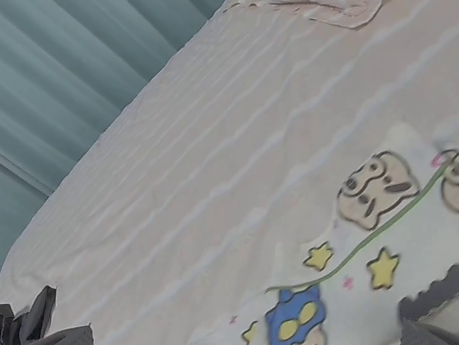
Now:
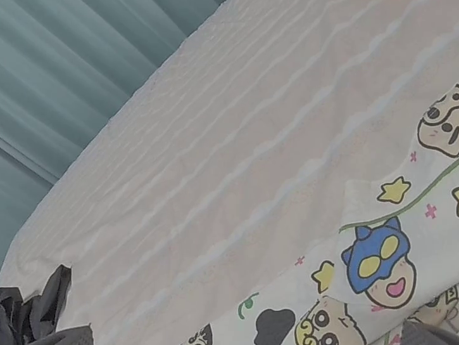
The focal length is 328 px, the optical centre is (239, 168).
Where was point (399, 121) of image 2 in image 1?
[333, 178]
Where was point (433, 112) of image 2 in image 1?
[352, 183]
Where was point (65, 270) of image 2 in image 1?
[50, 290]
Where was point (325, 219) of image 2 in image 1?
[259, 273]
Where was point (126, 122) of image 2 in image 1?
[114, 141]
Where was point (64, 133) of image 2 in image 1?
[59, 147]
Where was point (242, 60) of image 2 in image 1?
[215, 90]
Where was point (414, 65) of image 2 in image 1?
[357, 115]
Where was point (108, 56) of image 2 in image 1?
[99, 72]
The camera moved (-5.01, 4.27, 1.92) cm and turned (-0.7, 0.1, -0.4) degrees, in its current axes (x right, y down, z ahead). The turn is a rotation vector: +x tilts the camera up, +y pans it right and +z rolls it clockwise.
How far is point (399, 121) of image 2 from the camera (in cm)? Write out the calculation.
Same point in image 1: (333, 178)
Lens distortion: too large to triangulate
Depth ≈ 24.7 cm
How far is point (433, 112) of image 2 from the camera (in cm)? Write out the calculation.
Same point in image 1: (352, 183)
Lens distortion: too large to triangulate
Depth ≈ 18.1 cm
